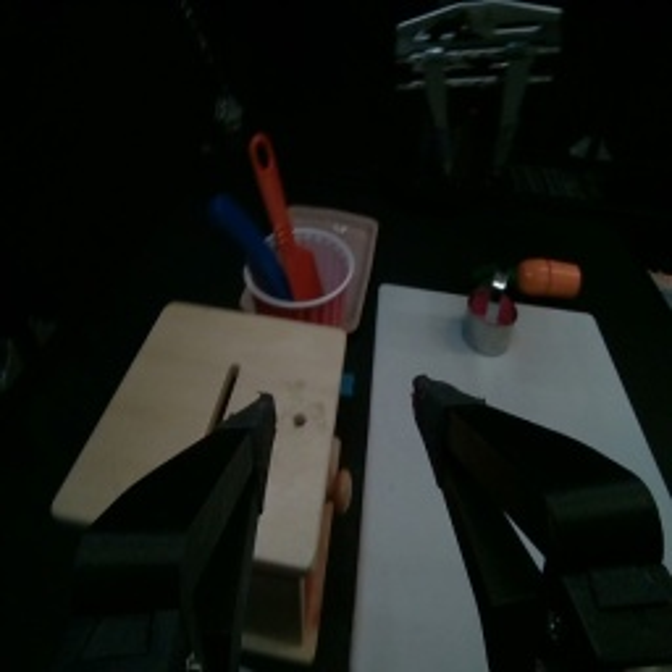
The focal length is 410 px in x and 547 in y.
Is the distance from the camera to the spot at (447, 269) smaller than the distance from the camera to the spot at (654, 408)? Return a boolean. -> False
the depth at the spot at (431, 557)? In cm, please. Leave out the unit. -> 33.0
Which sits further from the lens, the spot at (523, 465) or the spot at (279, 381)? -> spot at (279, 381)
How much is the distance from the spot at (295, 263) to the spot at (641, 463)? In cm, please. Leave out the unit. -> 37.8
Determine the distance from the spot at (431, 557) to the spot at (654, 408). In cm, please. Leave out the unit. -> 31.3
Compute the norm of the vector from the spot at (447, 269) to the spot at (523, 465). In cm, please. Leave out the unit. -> 51.9
